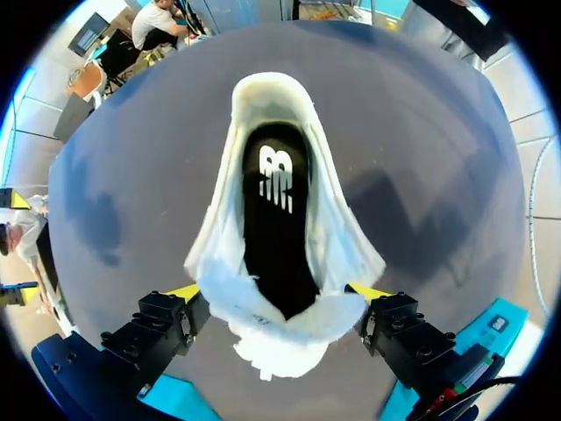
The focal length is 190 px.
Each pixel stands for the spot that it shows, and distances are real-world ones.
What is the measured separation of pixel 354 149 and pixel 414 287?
200 mm

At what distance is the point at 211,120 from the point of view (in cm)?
20.4

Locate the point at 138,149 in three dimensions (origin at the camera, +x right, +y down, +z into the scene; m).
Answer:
(-0.220, -0.101, 0.214)

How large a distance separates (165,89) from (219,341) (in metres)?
0.401

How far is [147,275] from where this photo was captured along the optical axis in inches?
8.58

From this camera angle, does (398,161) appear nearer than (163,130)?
Yes

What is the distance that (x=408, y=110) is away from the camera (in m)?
0.183

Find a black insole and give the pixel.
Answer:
(280,220)

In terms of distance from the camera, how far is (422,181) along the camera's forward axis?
0.609ft

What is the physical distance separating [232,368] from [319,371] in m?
0.136

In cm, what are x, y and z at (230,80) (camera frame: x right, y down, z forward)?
(-6.7, -18.5, 20.1)

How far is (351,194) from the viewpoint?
19.4cm

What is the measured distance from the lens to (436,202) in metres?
0.185

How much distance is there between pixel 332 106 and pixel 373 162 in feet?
0.277

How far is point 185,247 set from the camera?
8.29 inches

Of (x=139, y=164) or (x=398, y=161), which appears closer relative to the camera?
(x=398, y=161)

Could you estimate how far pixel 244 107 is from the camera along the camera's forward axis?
0.096m
